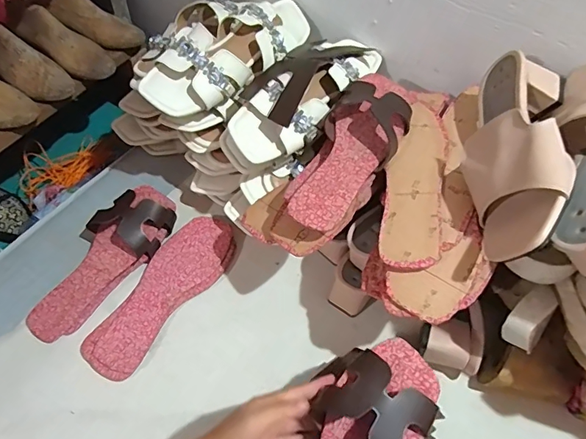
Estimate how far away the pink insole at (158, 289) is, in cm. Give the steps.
Endpoints: (226, 221), (93, 369)
True size ≈ 26.3 cm
Apparent size = √((226 − 93)² + (369 − 221)²) = 199 px
Focal length ≈ 450 px
Depth = focal length × true size ÷ apparent size = 450 × 26.3 ÷ 199 = 59.5 cm
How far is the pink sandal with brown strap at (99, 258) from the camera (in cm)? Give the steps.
Endpoints: (162, 195), (28, 330)
True size ≈ 25.6 cm
Apparent size = √((162 − 28)² + (330 − 195)²) = 190 px
Depth = focal length × true size ÷ apparent size = 450 × 25.6 ÷ 190 = 60.6 cm
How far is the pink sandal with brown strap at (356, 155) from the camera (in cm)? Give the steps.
Endpoints: (391, 82), (305, 227)
True size ≈ 18.9 cm
Apparent size = √((391 − 305)² + (227 − 82)²) = 169 px
Depth = focal length × true size ÷ apparent size = 450 × 18.9 ÷ 169 = 50.3 cm
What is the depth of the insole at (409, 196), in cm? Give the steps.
Endpoints: (421, 102), (407, 271)
True size ≈ 18.4 cm
Apparent size = √((421 − 407)² + (271 − 102)²) = 170 px
Depth = focal length × true size ÷ apparent size = 450 × 18.4 ÷ 170 = 48.7 cm
